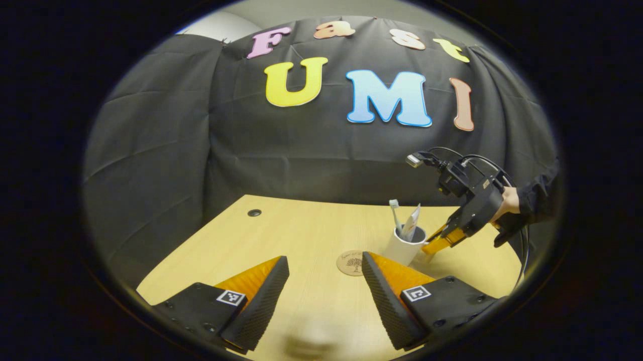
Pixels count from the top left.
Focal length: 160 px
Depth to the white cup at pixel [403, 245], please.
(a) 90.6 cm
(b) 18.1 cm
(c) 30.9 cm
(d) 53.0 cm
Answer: c
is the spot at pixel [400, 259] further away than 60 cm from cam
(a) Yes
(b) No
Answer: b
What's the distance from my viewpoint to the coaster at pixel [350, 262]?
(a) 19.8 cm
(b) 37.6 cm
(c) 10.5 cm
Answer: b
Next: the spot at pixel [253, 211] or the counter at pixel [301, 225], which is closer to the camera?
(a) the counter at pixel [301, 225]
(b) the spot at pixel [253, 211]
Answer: a
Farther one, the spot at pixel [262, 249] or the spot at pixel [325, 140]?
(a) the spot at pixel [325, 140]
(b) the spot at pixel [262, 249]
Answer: a
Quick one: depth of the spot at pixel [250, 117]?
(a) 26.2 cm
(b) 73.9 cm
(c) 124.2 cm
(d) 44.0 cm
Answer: b
